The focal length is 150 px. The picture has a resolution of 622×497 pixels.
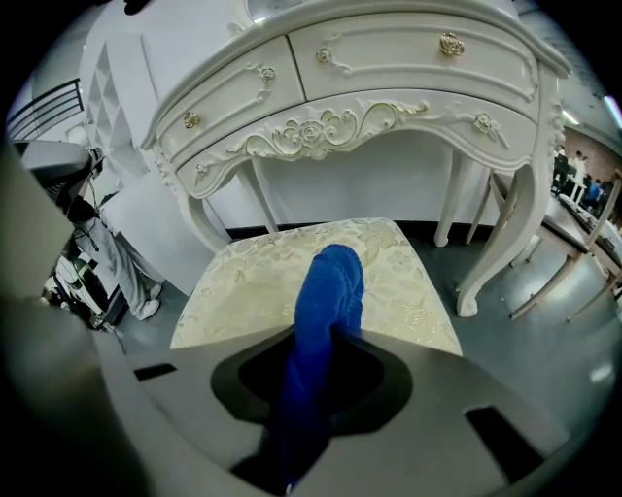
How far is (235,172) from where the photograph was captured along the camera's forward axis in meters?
0.29

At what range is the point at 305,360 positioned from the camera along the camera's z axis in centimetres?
7.7

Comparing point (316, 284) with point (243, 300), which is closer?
point (316, 284)

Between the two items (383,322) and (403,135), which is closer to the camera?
(383,322)

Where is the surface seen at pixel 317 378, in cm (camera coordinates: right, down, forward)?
(0.2, 8.0, 7.6)

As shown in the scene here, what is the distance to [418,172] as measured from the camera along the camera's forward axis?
50.1cm

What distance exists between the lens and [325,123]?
0.17 meters

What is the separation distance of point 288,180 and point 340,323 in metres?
0.74

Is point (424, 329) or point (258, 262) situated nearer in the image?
point (424, 329)

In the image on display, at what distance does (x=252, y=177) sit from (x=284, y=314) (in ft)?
2.31

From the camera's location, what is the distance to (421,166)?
18.87 inches

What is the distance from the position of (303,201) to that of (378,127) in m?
0.63

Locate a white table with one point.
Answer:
[369,78]

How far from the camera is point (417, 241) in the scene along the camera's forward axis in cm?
68.8

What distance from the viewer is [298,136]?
0.623 ft

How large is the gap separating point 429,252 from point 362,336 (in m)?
0.77

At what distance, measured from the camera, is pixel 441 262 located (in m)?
0.57

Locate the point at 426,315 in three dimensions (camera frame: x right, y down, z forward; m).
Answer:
(0.096, 0.055, 0.101)
